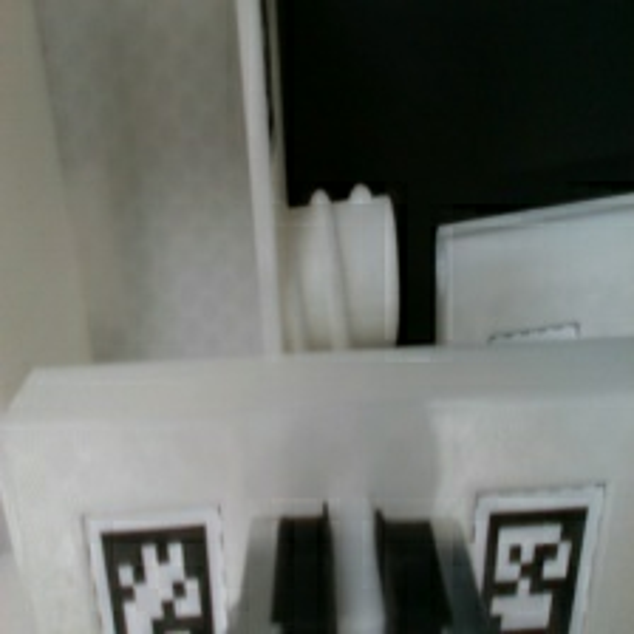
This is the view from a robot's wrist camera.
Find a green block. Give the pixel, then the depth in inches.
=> can't see any green block
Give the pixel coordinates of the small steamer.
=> not in frame
